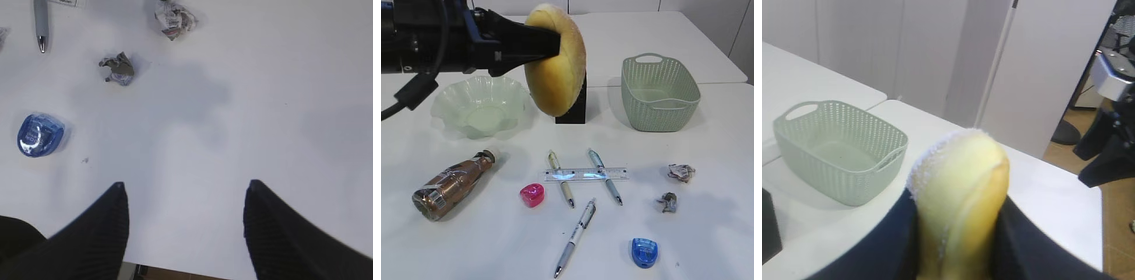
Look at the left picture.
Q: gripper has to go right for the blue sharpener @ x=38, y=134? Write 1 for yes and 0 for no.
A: 0
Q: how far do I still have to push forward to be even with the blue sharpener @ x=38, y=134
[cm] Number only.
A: 16.3
